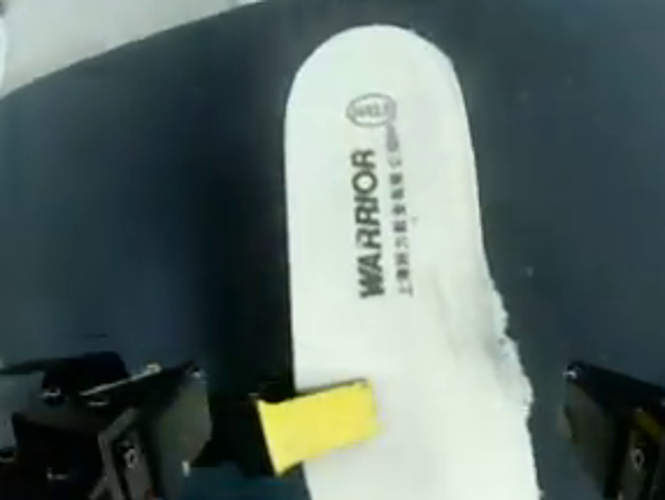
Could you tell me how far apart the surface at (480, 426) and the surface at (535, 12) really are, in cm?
29.0 cm.
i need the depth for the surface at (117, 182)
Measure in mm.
388 mm.
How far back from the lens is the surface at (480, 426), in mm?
163 mm.
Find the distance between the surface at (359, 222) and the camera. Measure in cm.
17.0 cm.
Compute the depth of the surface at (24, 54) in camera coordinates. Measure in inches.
49.8 in.
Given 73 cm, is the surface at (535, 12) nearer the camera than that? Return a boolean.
True
